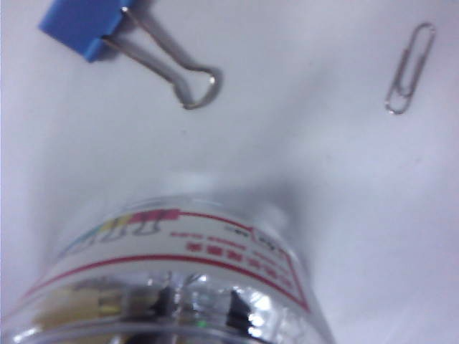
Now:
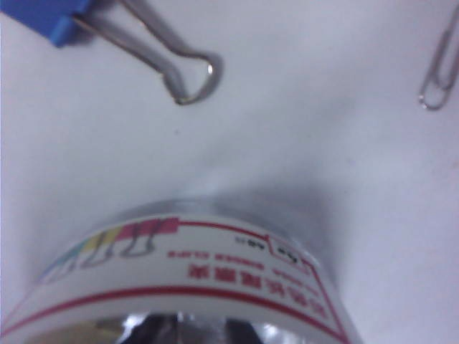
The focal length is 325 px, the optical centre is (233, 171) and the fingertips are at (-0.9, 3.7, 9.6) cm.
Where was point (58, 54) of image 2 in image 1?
[89, 68]
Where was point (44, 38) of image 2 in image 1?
[79, 55]
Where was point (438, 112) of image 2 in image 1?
[402, 116]
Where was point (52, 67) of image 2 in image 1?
[84, 78]
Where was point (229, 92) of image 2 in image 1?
[227, 99]
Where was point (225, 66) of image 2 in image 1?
[225, 78]
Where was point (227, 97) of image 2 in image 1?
[226, 103]
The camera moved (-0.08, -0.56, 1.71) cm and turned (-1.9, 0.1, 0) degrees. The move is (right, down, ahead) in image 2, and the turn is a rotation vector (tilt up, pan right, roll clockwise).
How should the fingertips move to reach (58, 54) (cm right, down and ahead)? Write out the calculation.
In image 1: (89, 68)
Lens distortion: small
Without the rotation = (89, 68) rotated by (1.9, -0.1, 0) degrees = (87, 56)
Disparity in x = 87 - 58 = 29 px
Pixels from centre = 87 - 233 = -146 px
Depth = (focal length * move right - pixels from centre * move ahead) / disparity = (325 * (-0.08) - (-146) * 1.71) / 29 = (-26 - (-249.66)) / 29 = 223.66 / 29 = 7.7 cm
Right of the camera = (x - centre x) * depth / focal length = (58 - 233) * 7.7 / 325 = -4.1 cm
Down from the camera = (y - centre y) * depth / focal length = (54 - 171) * 7.7 / 325 = -2.8 cm
From the fingertips = (right, down, depth) - fingertips = (-4.1, -2.8, 7.7) - (-0.9, 3.7, 9.6) = (-3.2, -6.5, -1.9) cm
Would closing now pinch that exact spot? no
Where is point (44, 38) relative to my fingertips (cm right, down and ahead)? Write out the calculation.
In image 1: (79, 55)
Lens distortion: small
Without the rotation = (79, 55) rotated by (1.9, -0.1, 0) degrees = (76, 43)
Disparity in x = 76 - 44 = 32 px
Pixels from centre = 76 - 233 = -157 px
Depth = (focal length * move right - pixels from centre * move ahead) / disparity = (325 * (-0.08) - (-157) * 1.71) / 32 = (-26 - (-268.47)) / 32 = 242.47 / 32 = 7.6 cm
Right of the camera = (x - centre x) * depth / focal length = (44 - 233) * 7.6 / 325 = -4.4 cm
Down from the camera = (y - centre y) * depth / focal length = (38 - 171) * 7.6 / 325 = -3.1 cm
From the fingertips = (right, down, depth) - fingertips = (-4.4, -3.1, 7.6) - (-0.9, 3.7, 9.6) = (-3.5, -6.8, -2.0) cm
Would closing now pinch that exact spot? no
